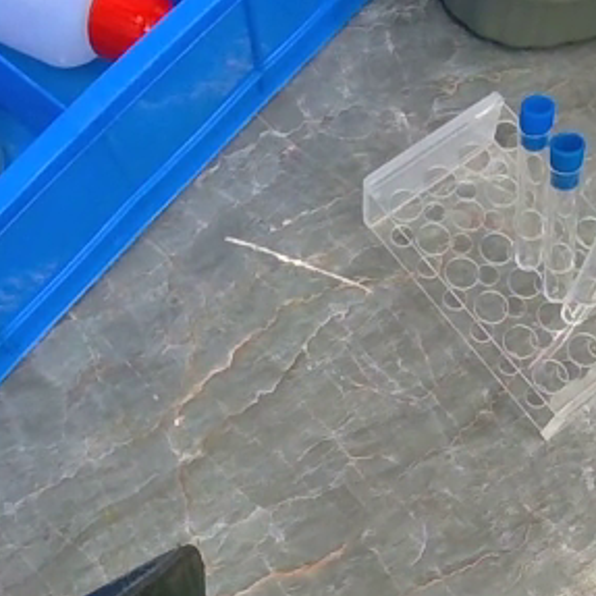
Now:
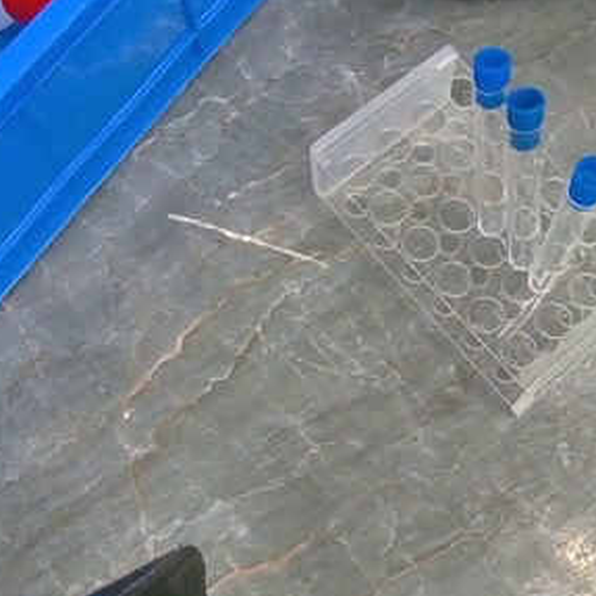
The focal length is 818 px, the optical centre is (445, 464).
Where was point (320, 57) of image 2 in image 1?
[374, 98]
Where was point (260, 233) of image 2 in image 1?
[311, 258]
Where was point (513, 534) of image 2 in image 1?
[538, 552]
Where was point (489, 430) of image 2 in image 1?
[518, 452]
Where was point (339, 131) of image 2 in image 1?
[390, 167]
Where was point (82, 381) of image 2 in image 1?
[137, 388]
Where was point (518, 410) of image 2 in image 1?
[547, 434]
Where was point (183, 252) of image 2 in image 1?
[238, 272]
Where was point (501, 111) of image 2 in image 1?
[544, 153]
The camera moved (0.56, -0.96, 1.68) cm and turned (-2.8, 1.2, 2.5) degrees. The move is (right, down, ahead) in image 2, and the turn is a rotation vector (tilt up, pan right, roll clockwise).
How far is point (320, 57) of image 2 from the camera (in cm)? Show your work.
Same point in image 1: (374, 98)
Lens distortion: small
Without the rotation = (374, 98) rotated by (2.8, -1.2, -2.5) degrees = (338, 52)
Shift in x = 338 - 320 = 18 px
Pixels from centre = 338 - 445 = -107 px
Depth = (focal length * move right - pixels from centre * move ahead) / shift = (818 * 0.56 - (-107) * 1.68) / 18 = (458.08 - (-179.76)) / 18 = 637.84 / 18 = 35.4 cm
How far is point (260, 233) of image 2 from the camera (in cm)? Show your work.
Same point in image 1: (311, 258)
Lens distortion: small
Without the rotation = (311, 258) rotated by (2.8, -1.2, -2.5) degrees = (281, 221)
Shift in x = 281 - 260 = 21 px
Pixels from centre = 281 - 445 = -164 px
Depth = (focal length * move right - pixels from centre * move ahead) / shift = (818 * 0.56 - (-164) * 1.68) / 21 = (458.08 - (-275.52)) / 21 = 733.6 / 21 = 34.9 cm
